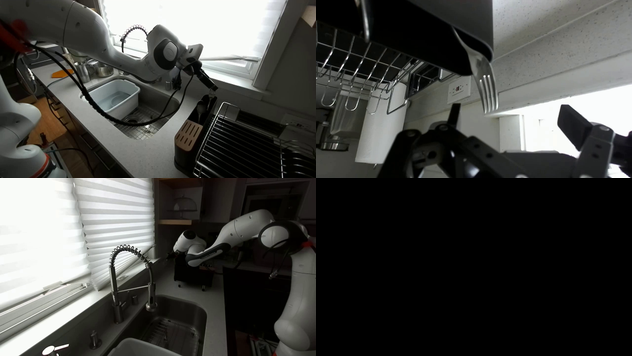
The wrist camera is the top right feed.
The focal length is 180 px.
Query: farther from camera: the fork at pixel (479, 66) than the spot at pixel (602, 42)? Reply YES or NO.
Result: NO
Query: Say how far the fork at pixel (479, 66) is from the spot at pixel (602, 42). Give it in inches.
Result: 11.2 in
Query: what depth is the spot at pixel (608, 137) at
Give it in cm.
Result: 10.5 cm
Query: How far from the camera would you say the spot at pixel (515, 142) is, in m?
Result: 0.406 m
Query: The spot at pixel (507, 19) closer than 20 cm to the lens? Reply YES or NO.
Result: NO
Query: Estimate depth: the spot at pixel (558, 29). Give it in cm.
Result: 39.0 cm
